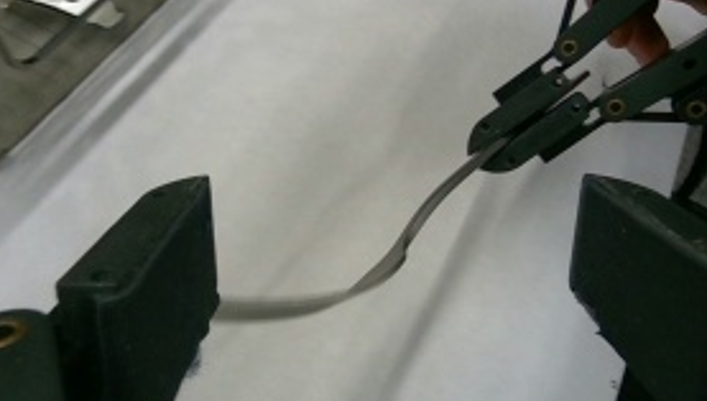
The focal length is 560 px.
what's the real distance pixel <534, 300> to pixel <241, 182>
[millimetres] 127
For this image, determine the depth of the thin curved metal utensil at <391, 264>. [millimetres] 221
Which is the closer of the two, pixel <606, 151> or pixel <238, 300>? pixel <238, 300>
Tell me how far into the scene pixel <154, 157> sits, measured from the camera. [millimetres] 227
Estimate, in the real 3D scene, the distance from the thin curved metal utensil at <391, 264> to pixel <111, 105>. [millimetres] 137
